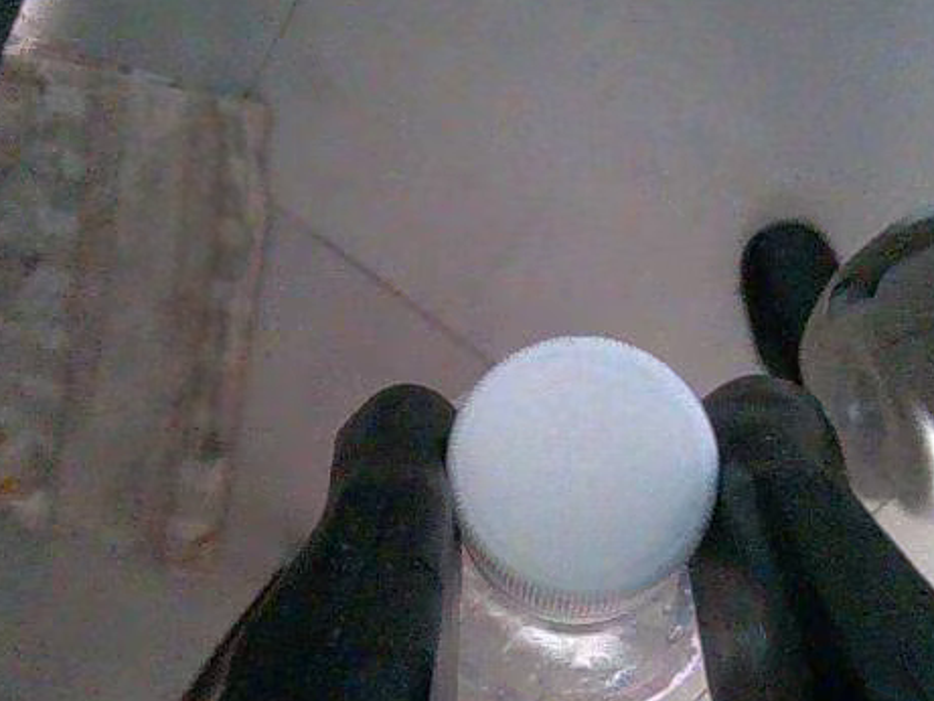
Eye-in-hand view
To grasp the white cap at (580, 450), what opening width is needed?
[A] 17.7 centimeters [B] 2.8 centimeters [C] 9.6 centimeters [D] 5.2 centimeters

B

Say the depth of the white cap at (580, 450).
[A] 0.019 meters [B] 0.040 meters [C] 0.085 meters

C

